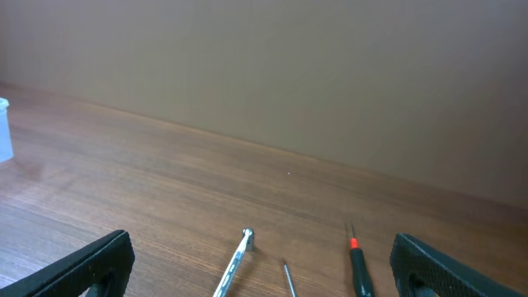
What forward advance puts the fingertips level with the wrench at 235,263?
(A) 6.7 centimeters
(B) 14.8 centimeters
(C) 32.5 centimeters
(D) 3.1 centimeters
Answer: B
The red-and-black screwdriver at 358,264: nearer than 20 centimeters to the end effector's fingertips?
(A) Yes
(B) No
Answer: B
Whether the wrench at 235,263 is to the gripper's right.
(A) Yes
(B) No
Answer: B
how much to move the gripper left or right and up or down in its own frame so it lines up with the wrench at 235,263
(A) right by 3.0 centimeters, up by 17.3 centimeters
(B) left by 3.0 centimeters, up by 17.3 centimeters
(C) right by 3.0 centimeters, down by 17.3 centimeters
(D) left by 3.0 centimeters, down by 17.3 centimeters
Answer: D
